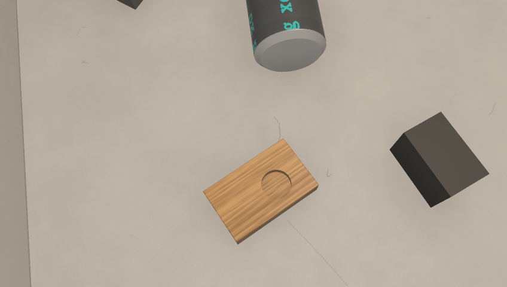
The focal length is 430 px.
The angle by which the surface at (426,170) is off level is 90°.
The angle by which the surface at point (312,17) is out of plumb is 50°.
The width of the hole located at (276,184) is 0.8 in.
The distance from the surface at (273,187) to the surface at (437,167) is 4.2 in.
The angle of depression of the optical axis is 71°.
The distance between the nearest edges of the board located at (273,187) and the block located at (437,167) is 2.4 in.
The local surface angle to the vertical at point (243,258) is 90°.
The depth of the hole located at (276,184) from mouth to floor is 0.2 in.
